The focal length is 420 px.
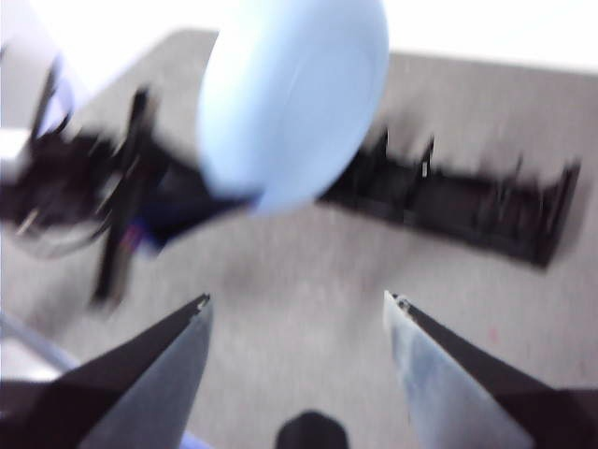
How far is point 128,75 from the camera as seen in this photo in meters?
0.978

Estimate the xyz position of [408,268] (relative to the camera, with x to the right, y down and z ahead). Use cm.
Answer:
(13.2, 5.9, 54.4)

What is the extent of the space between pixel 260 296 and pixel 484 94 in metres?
0.502

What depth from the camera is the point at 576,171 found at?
0.500 m

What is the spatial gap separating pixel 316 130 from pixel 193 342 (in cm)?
28.6

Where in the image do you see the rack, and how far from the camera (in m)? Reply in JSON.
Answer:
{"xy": [467, 202], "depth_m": 0.580}

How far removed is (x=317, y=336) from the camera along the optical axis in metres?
0.513

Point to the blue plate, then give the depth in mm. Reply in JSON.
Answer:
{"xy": [295, 104], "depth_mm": 346}

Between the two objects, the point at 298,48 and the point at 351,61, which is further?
the point at 351,61

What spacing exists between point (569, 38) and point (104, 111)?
2.896ft

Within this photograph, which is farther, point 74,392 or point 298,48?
point 298,48

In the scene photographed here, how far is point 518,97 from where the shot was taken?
693 mm

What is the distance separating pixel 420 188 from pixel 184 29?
79.0 centimetres

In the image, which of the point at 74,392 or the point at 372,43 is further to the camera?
the point at 372,43

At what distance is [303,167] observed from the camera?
38.2 cm

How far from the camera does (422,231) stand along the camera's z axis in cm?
57.2

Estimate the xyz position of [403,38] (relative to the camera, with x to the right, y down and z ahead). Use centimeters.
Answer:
(18.8, -35.8, 82.2)

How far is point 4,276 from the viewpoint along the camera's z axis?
66.9 centimetres

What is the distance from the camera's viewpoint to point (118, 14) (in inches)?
41.57
